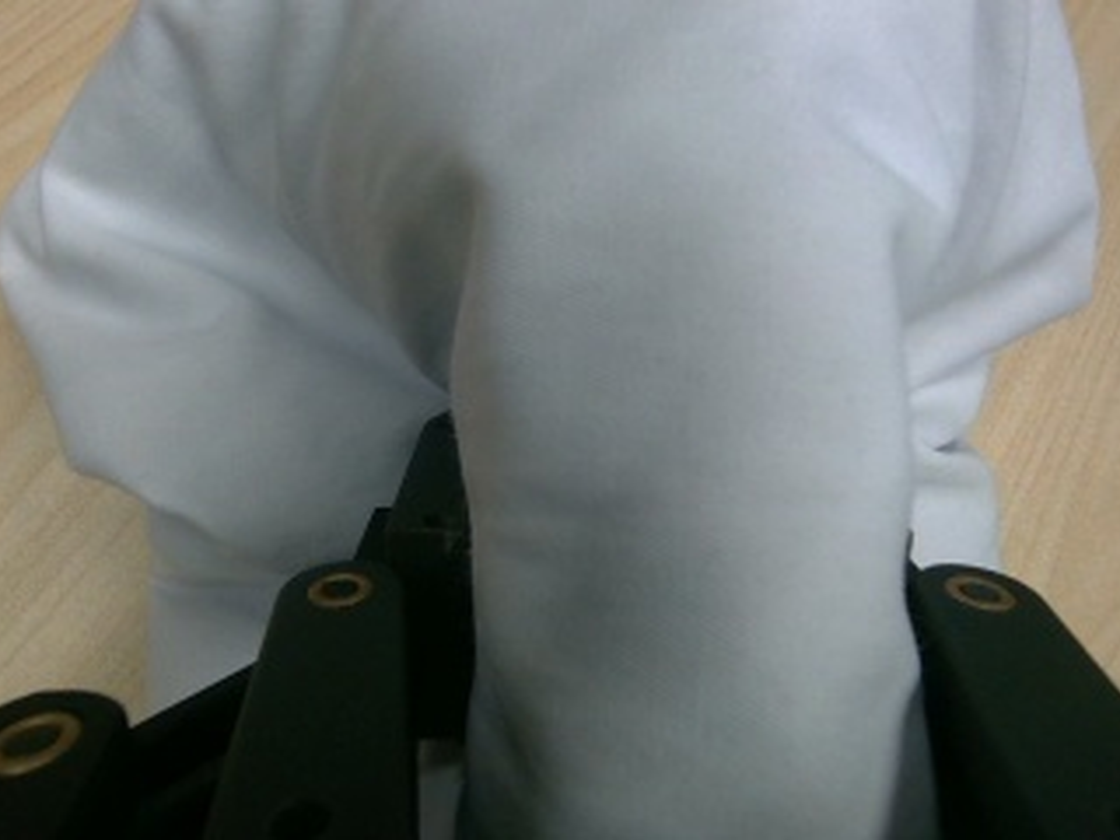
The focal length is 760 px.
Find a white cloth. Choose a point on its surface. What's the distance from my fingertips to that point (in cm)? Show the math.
Where the fingertips would meet: at (615, 463), depth ~ 11.2 cm
White cloth: at (673, 232), depth ~ 6.0 cm
Forward = object depth - fingertip depth = 6.0 - 11.2 = -5.2 cm
Right of the fingertips ~ 0.0 cm
Down from the fingertips ~ -2.1 cm
Distance = sqrt(forward**2 + right**2 + down**2) = sqrt((-5.2)**2 + 0.0**2 + (-2.1)**2) = 5.6 cm
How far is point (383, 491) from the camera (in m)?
0.107
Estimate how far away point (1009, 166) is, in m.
0.091
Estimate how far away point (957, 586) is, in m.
0.074
